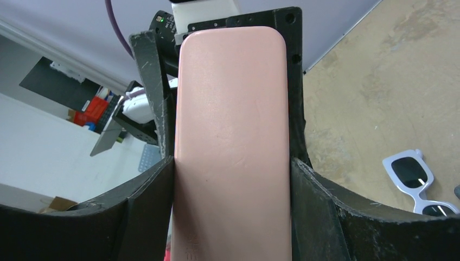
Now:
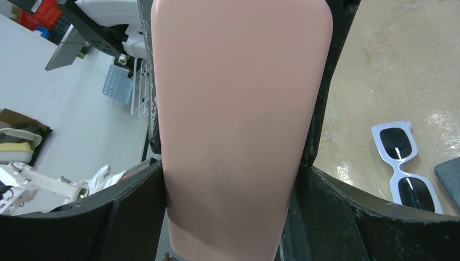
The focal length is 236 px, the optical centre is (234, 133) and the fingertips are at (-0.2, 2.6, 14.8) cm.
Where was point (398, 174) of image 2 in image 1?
[420, 203]
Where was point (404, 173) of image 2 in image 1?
[426, 201]
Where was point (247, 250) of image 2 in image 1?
out of view
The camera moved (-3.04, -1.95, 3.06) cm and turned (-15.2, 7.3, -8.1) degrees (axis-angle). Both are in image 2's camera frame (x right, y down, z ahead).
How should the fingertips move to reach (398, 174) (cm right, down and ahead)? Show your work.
In image 1: (420, 203)
Lens distortion: small
With the camera's turn undone = (420, 203) rotated by (15.2, -7.3, 8.1) degrees = (362, 156)
Shift in x = 362 − 398 = -36 px
Pixels from centre = 362 − 234 = 128 px
Depth = (focal length × move right − pixels from centre × move ahead) ÷ shift = (236 × (-3.04) − 128 × 3.06) ÷ (-36) = (-717.44 − 391.68) ÷ (-36) = -1109.12 ÷ (-36) = 30.8 cm
Right of the camera ≈ 21.8 cm
Down from the camera ≈ 5.4 cm
From the fingertips = (right, down, depth) − fingertips = (21.8, 5.4, 30.8) − (-0.2, 2.6, 14.8) = (22.0, 2.8, 16.0) cm
Between the fingers? no
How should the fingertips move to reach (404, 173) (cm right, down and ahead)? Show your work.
In image 1: (426, 201)
Lens distortion: small
With the camera's turn undone = (426, 201) rotated by (15.2, -7.3, 8.1) degrees = (367, 155)
Shift in x = 367 − 404 = -37 px
Pixels from centre = 367 − 234 = 133 px
Depth = (focal length × move right − pixels from centre × move ahead) ÷ shift = (236 × (-3.04) − 133 × 3.06) ÷ (-37) = (-717.44 − 406.98) ÷ (-37) = -1124.42 ÷ (-37) = 30.4 cm
Right of the camera ≈ 22.2 cm
Down from the camera ≈ 5.2 cm
From the fingertips = (right, down, depth) − fingertips = (22.2, 5.2, 30.4) − (-0.2, 2.6, 14.8) = (22.4, 2.6, 15.6) cm
Between the fingers? no
